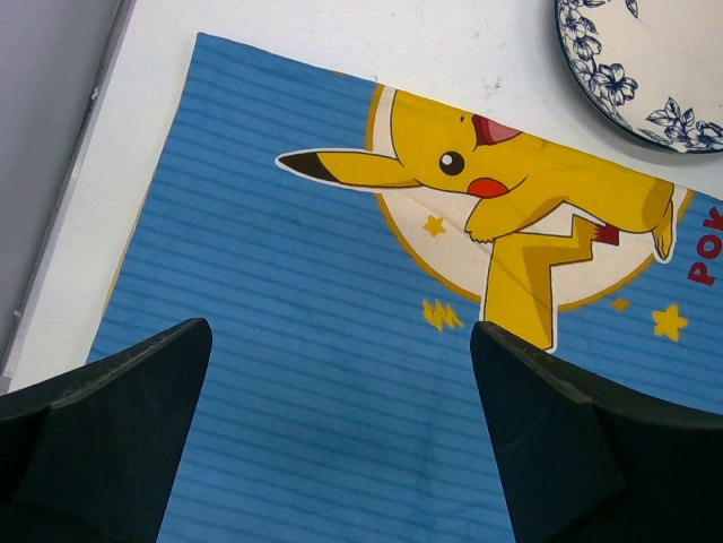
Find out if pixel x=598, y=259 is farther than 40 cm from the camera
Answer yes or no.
No
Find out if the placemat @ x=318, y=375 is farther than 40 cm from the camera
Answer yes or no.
No
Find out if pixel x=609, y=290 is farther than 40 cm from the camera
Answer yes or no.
No
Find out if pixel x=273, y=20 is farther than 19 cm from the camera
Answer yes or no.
Yes
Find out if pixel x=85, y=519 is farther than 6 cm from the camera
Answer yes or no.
Yes
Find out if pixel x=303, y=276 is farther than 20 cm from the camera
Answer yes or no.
Yes
